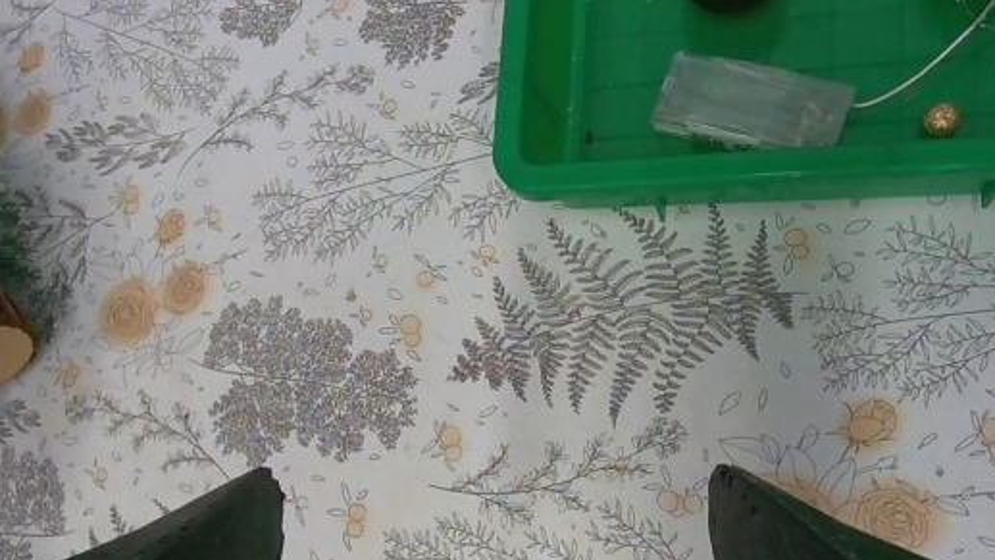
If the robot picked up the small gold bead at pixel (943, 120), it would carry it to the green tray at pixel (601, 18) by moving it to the left in the frame.
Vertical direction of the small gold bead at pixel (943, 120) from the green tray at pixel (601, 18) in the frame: down
